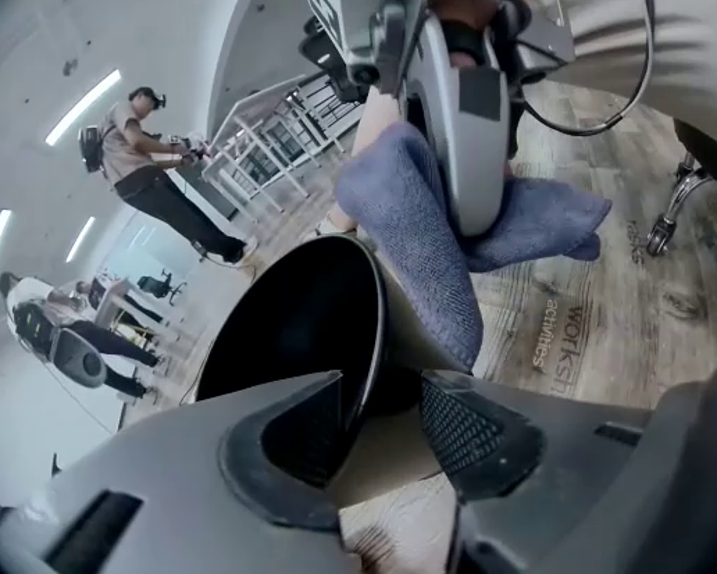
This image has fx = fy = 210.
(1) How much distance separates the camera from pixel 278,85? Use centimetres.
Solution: Around 102 cm.
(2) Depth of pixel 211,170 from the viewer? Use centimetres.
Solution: Around 160 cm.
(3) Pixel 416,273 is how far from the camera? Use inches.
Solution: Around 3 in.
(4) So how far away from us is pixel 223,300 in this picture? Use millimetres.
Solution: Around 1263 mm.
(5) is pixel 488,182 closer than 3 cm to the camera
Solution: No.
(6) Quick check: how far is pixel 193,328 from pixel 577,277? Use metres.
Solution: Around 2.01 m.
